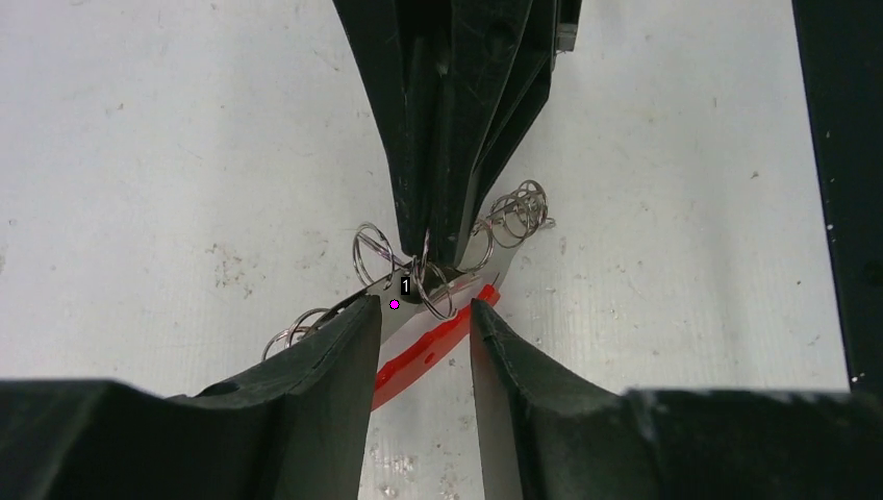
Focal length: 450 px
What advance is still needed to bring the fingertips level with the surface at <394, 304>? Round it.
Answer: 1cm.
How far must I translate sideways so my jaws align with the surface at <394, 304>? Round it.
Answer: 1cm to the left.
